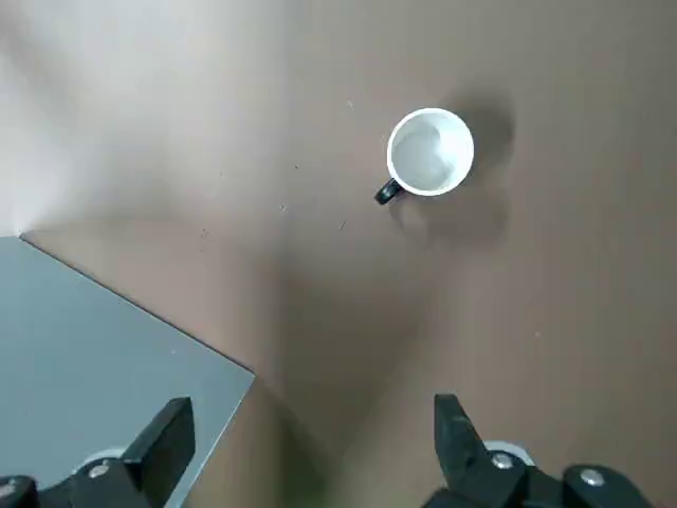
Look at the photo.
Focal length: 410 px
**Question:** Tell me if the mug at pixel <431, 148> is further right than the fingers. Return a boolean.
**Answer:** True

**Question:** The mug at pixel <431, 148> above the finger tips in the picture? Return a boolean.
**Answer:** True

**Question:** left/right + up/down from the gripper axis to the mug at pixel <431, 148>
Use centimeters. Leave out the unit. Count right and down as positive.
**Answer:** (12.5, -14.9)

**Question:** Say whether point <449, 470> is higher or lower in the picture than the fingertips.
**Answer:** Lower

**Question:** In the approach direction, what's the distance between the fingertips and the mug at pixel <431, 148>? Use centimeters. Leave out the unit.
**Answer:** 39.5

